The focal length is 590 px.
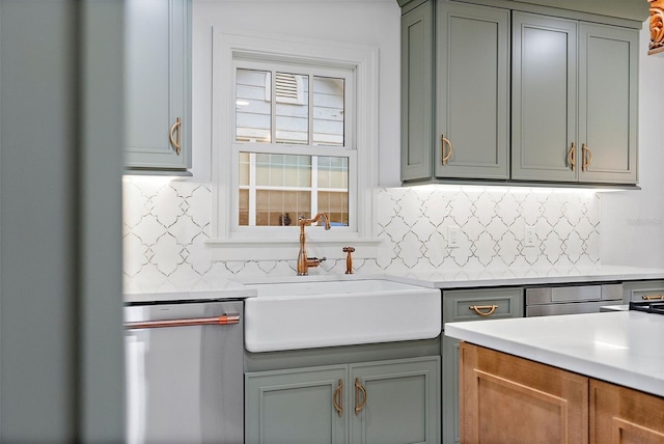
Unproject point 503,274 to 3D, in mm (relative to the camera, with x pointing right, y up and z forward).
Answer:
(900, -275, 3104)

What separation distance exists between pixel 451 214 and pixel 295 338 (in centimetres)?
150

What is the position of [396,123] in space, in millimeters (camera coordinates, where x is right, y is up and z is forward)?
(373, 565, 3410)

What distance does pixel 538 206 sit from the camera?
148 inches

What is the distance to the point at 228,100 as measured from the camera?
9.93 feet

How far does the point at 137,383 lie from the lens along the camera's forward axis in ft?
7.21

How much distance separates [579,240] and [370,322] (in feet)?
6.64

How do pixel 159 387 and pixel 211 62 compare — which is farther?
pixel 211 62

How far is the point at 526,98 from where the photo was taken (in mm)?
3354

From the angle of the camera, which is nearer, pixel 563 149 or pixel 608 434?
pixel 608 434

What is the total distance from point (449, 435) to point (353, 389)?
57 centimetres

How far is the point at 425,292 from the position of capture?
8.70 ft

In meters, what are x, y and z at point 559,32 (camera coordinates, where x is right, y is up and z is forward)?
(1.32, 1.10, 3.44)

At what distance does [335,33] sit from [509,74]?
1000mm

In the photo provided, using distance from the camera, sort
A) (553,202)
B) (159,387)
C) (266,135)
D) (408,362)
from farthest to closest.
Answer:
1. (553,202)
2. (266,135)
3. (408,362)
4. (159,387)

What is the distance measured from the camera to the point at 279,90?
126 inches

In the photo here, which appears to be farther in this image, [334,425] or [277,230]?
[277,230]

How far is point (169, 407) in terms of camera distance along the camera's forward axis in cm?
224

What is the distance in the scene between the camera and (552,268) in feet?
11.6

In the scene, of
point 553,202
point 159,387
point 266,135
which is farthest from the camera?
point 553,202

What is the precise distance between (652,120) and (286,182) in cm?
270

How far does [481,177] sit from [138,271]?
6.07ft

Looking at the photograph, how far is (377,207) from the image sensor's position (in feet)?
11.0
